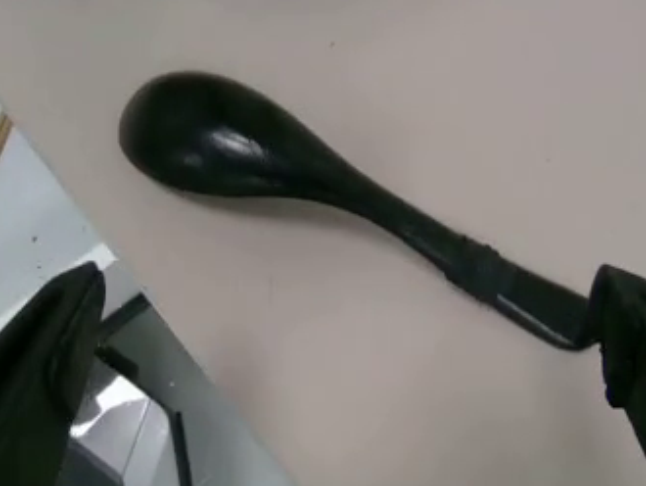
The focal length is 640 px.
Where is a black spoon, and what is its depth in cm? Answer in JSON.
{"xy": [212, 140], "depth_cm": 18.2}
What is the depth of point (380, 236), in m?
0.205
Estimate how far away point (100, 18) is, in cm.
20.8
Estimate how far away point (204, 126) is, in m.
0.183
